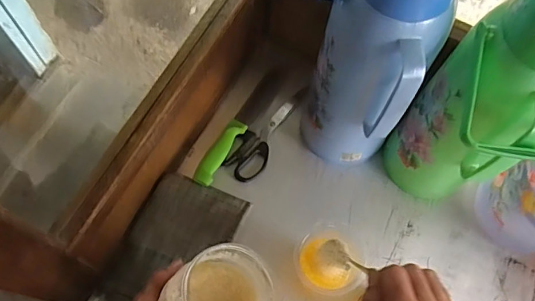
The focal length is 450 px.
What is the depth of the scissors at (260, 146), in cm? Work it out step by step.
Edges: (304, 86), (250, 181)
Real size across the view ≈ 17.5 cm
Size in the image = √((304 - 250)² + (181 - 86)²) = 109 px
Depth = focal length × real size / size in the image = 450 × 17.5 / 109 = 72.2 cm
